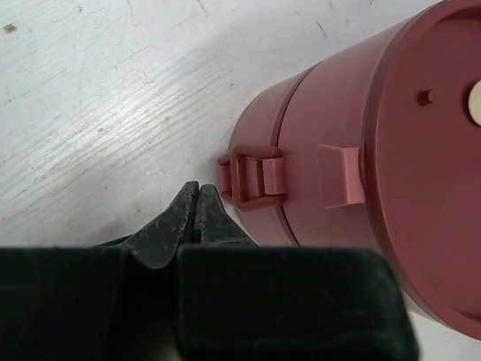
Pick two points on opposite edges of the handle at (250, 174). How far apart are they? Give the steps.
Real span ≈ 3.4 cm
Edges: (249, 145), (253, 210)
Span in pixels = √((253 - 249)² + (210 - 145)²) = 65 px
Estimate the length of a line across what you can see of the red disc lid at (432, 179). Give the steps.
Real span ≈ 11.7 cm
Edges: (432, 6), (432, 313)
Span in pixels = 313 - 6 = 307 px
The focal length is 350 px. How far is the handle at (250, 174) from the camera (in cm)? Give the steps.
Distance from the camera = focal length · real span / span in pixels = 350 · 3.4 / 65 = 18.3 cm
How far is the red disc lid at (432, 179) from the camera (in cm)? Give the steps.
Distance from the camera = focal length · real span / span in pixels = 350 · 11.7 / 307 = 13.3 cm
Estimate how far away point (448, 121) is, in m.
0.144
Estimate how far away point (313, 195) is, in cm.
15.0
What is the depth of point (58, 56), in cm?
21.8
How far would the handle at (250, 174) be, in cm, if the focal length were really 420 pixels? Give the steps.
Distance from the camera = focal length · real span / span in pixels = 420 · 3.4 / 65 = 22.0 cm
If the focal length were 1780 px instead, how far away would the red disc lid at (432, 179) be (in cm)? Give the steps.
Distance from the camera = focal length · real span / span in pixels = 1780 · 11.7 / 307 = 67.8 cm
